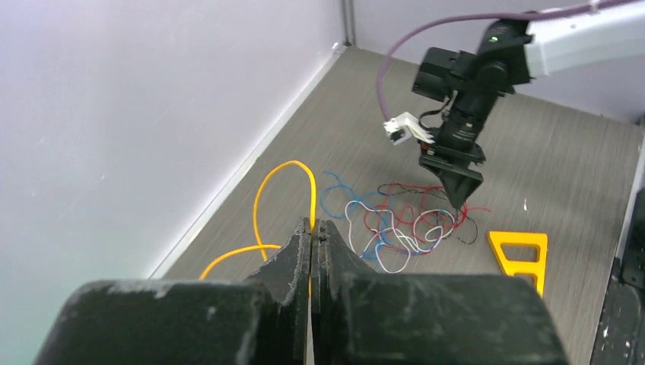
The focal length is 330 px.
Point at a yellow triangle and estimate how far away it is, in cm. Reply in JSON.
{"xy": [511, 239], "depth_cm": 58.5}
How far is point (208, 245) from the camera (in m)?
0.69
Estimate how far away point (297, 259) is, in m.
0.09
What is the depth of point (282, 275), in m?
0.08
